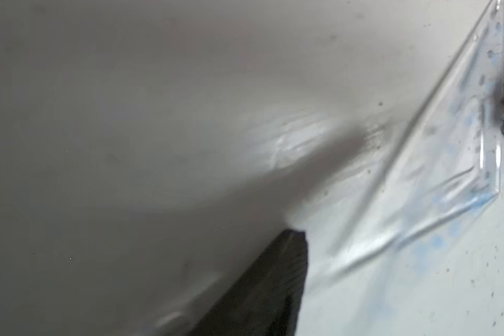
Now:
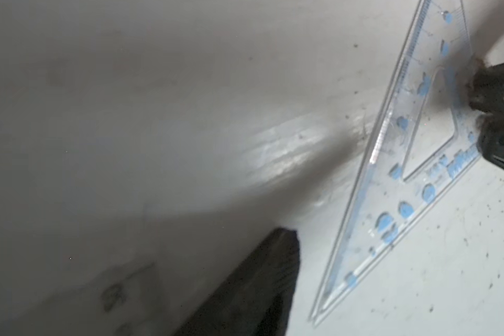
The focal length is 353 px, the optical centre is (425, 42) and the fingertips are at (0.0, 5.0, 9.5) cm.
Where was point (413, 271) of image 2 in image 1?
[422, 313]
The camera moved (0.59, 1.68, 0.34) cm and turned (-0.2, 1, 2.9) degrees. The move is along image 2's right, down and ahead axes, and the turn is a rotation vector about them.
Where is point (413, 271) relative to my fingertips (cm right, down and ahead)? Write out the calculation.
Same point in image 1: (422, 313)
Lens distortion: small, but non-square pixels can throw off triangulation
Estimated depth ≈ 13.4 cm
Right of the camera ≈ -0.5 cm
Down from the camera ≈ 8.2 cm
Offset = (right, down, depth) - fingertips = (-0.5, 8.2, 13.4) - (0.0, 5.0, 9.5) = (-0.5, 3.2, 3.9) cm
Would the fingertips close on that exact spot? no
